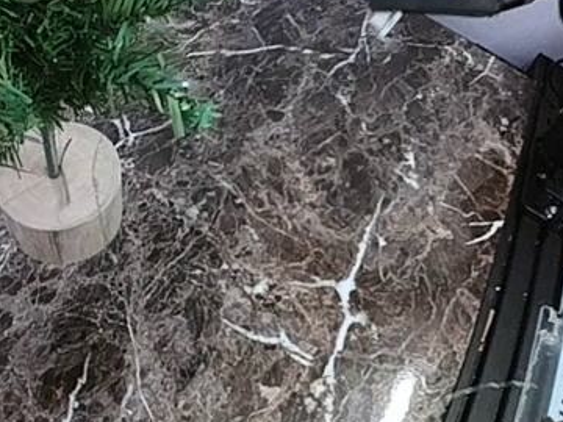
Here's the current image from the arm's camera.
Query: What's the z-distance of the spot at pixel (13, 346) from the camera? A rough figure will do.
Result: 13 in.
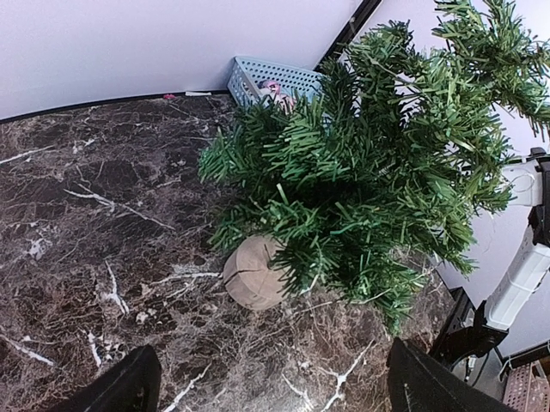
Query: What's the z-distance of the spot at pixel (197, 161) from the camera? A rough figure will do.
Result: 19 in.
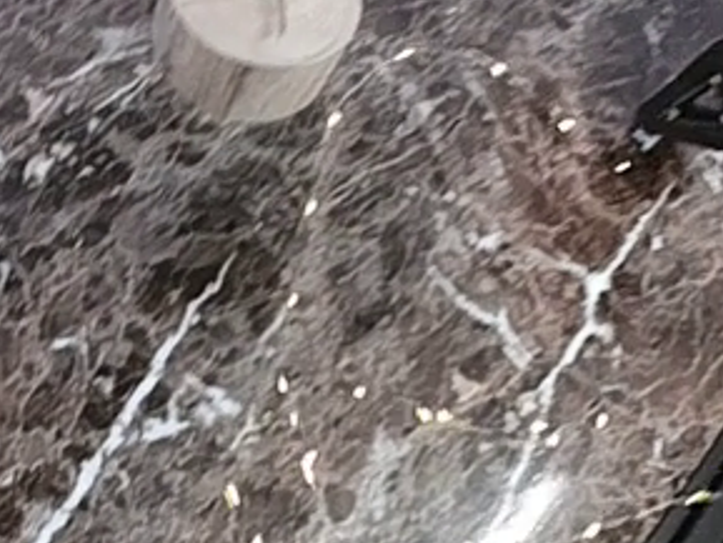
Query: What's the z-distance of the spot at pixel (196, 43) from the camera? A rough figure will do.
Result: 14 in.
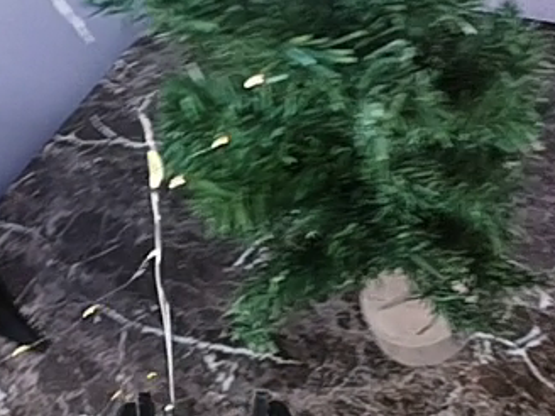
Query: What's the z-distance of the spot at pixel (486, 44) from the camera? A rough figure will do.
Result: 10 in.
